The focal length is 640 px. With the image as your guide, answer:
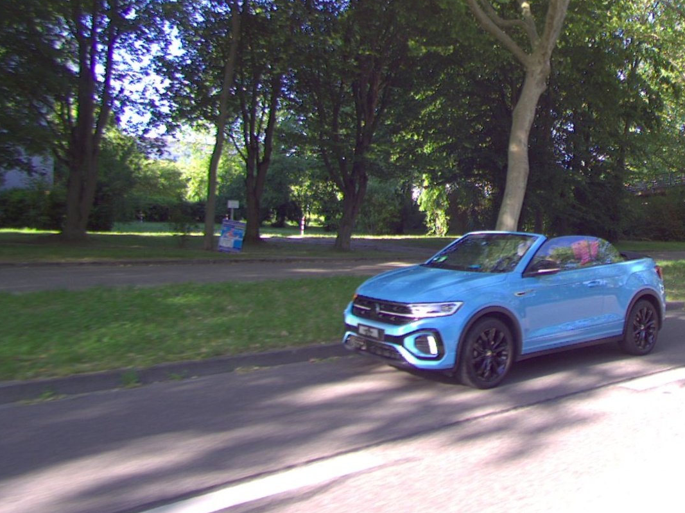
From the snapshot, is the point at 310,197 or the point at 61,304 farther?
the point at 310,197

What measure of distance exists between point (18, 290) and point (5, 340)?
3684 mm

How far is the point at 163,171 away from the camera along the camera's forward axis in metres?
68.7

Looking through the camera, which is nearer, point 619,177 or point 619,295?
point 619,295

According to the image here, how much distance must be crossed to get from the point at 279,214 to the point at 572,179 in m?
32.6

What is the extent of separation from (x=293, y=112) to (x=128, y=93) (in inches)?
368

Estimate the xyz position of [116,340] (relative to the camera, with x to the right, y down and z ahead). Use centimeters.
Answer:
(-232, 83, 719)

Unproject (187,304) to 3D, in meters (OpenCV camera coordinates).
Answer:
(-2.04, 0.62, 9.04)

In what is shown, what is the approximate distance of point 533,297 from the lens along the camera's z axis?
6243mm

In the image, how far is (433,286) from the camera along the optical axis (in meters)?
6.03

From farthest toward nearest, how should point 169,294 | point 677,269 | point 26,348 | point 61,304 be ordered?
1. point 677,269
2. point 169,294
3. point 61,304
4. point 26,348

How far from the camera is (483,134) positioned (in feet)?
85.7

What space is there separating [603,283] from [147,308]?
18.7ft

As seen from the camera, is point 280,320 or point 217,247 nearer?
point 280,320

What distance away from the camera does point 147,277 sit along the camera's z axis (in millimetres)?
12297

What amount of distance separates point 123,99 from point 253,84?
18.0 ft

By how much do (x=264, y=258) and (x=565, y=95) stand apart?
1666 centimetres

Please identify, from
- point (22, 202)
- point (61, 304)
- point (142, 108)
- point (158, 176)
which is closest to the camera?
point (61, 304)

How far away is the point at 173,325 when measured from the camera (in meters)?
8.21

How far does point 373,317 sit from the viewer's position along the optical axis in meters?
6.41

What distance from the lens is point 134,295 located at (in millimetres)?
9583

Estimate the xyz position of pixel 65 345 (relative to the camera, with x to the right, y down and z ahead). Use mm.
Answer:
(-2781, 858, 7089)

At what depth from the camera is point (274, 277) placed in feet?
38.2
